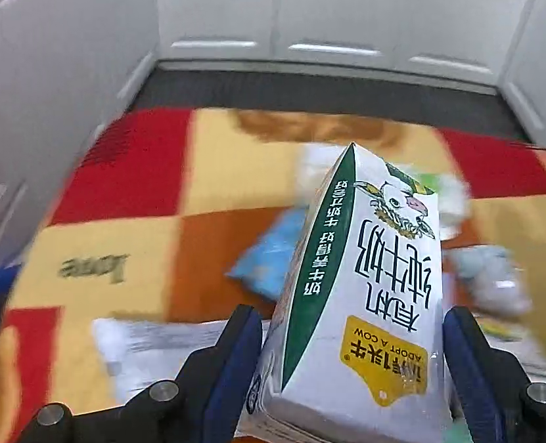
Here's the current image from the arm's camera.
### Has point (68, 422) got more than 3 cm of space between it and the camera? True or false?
True

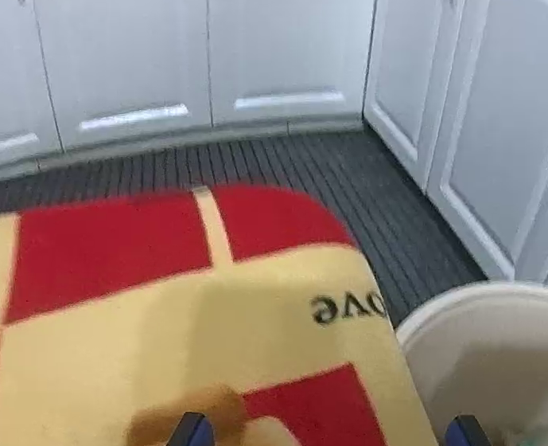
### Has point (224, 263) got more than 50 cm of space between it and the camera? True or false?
False

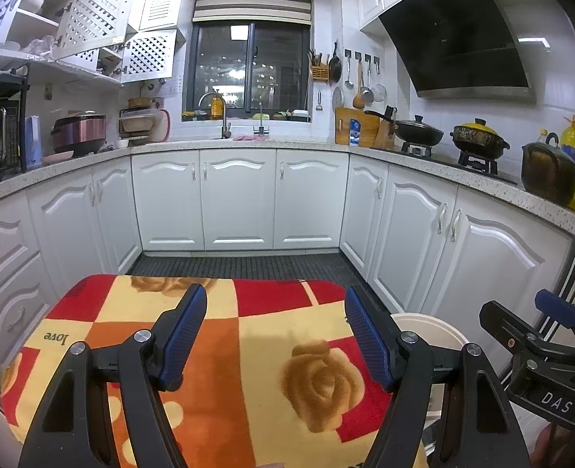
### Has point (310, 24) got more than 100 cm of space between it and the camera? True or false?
True

